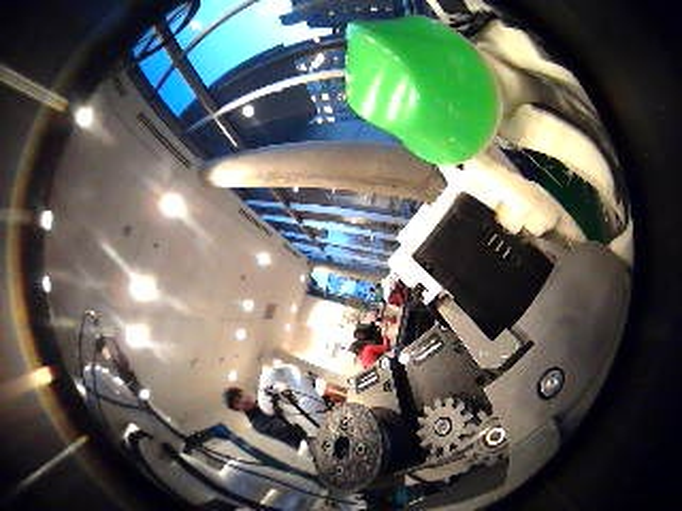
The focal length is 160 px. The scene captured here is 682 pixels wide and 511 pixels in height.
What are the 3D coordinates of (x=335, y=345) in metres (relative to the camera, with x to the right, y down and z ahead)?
(-0.131, 3.457, 5.481)

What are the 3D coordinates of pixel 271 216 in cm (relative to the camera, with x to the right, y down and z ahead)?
(-182.4, -98.7, 413.9)

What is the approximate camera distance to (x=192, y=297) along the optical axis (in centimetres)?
246.1

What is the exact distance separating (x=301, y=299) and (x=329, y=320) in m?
1.468

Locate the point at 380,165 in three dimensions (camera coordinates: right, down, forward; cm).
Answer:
(39.2, -83.6, 140.5)

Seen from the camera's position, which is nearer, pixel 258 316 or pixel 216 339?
pixel 216 339

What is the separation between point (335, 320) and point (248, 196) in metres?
5.087

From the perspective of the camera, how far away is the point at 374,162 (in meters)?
1.413

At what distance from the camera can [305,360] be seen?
17.189 feet

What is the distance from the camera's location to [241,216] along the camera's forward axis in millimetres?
3516

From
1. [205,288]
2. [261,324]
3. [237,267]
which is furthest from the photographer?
[261,324]

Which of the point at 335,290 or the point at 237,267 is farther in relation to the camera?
the point at 335,290

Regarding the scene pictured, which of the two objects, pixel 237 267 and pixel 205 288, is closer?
pixel 205 288

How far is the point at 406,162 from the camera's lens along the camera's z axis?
1334 millimetres

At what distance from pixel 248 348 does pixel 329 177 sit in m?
5.022

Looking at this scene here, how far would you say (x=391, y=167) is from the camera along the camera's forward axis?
138.5 cm

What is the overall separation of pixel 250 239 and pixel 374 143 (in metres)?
3.683

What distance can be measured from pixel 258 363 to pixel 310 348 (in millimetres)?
1992

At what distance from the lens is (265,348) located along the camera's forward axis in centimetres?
463.5

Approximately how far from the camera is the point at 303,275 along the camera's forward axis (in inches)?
252.41

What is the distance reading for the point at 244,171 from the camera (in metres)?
1.851

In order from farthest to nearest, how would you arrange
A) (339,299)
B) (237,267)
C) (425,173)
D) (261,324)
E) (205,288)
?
(339,299), (261,324), (237,267), (205,288), (425,173)

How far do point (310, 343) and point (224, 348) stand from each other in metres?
3.272
